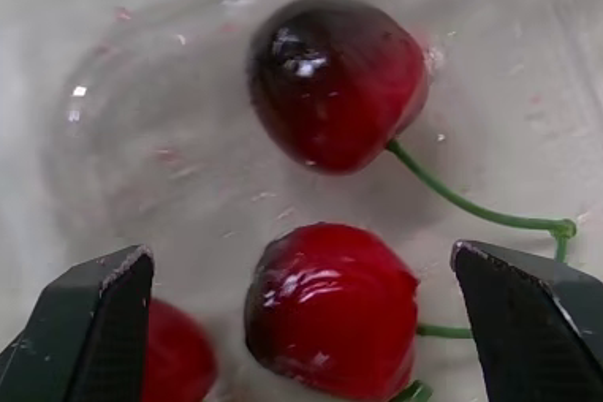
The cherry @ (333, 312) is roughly 2.9 centimetres across.
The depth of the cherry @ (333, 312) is 9.6 centimetres.
